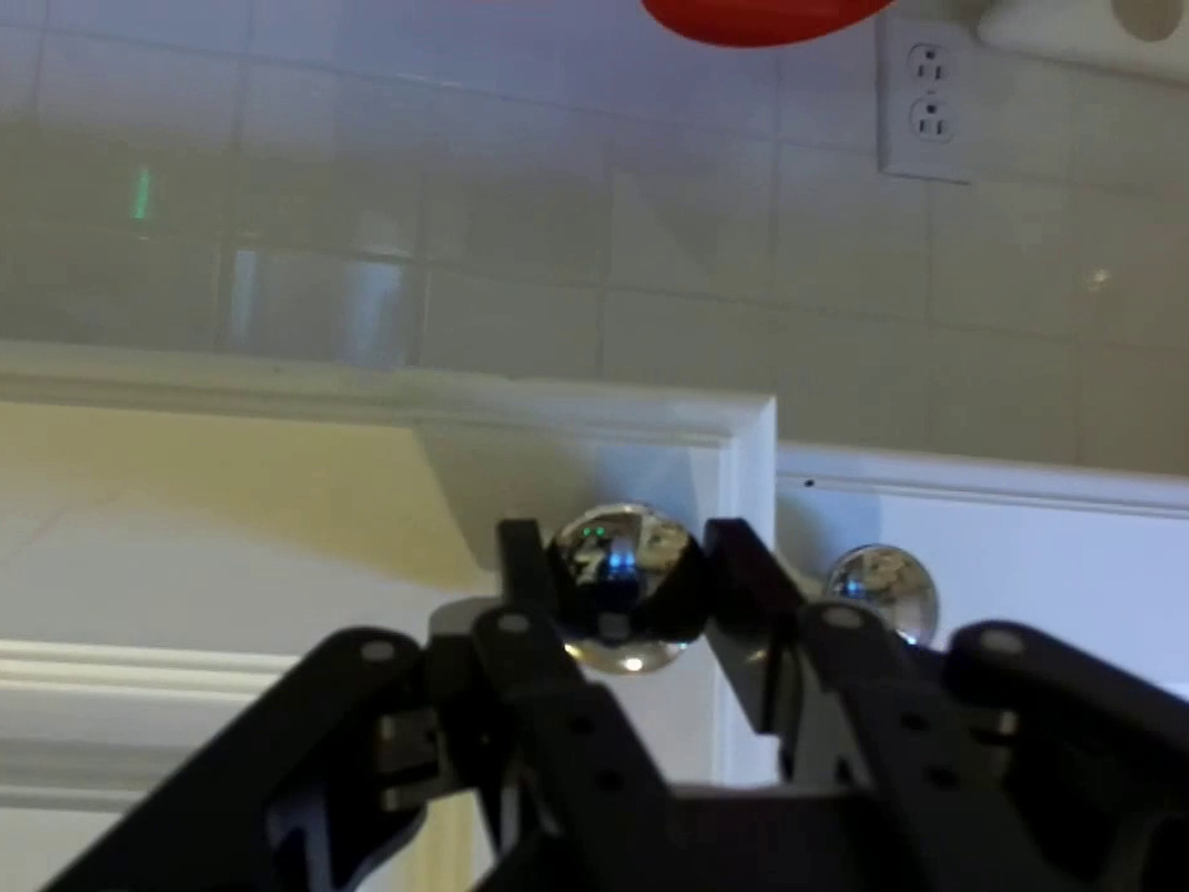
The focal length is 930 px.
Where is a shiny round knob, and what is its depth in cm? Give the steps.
Pixel: (878, 579)
Edges: (840, 558), (938, 614)
Span in the image = sqrt((938 - 840)^2 + (614 - 558)^2) = 113 px
Physical span ≈ 3.1 cm
Depth = focal length * physical span / span in the image = 930 * 3.1 / 113 = 25.5 cm
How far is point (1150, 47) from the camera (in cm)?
66.5
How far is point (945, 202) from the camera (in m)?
0.651
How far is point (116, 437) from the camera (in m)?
0.216
